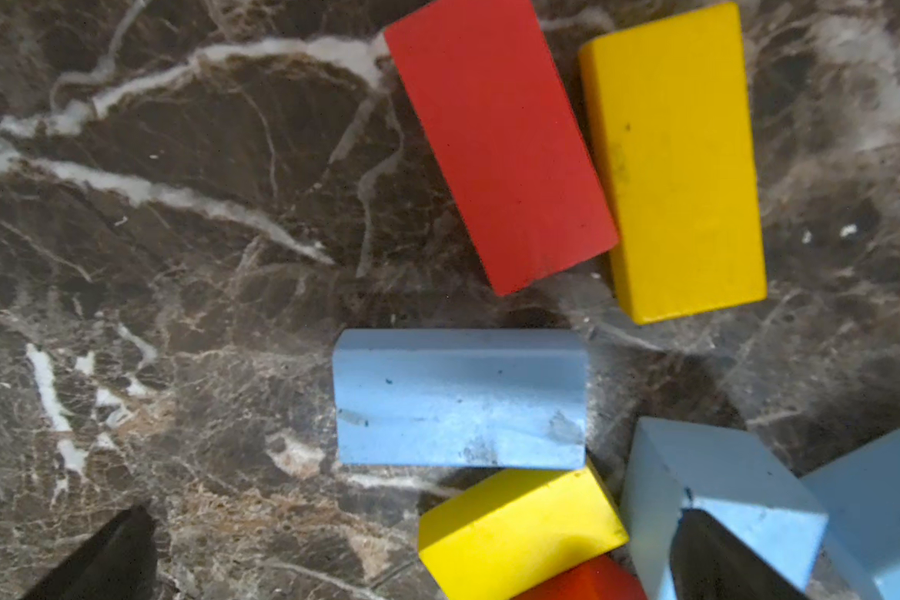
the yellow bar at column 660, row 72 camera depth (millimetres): 104
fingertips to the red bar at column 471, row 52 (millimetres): 89
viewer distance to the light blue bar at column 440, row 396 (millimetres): 123
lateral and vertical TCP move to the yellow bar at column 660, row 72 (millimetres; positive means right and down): +50, -70
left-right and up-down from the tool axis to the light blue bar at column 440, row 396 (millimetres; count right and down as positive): +7, -3
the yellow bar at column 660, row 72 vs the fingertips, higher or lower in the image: higher
